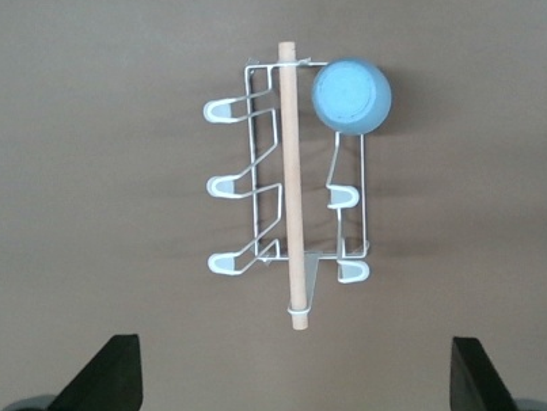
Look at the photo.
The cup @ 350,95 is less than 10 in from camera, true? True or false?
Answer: False.
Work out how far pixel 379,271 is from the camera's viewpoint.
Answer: 25.2 in.
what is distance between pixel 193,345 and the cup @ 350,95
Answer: 16.2 in.
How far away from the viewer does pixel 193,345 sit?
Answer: 27.5 in.
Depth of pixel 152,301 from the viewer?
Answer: 27.2 in.
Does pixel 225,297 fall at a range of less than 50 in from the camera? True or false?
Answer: True.
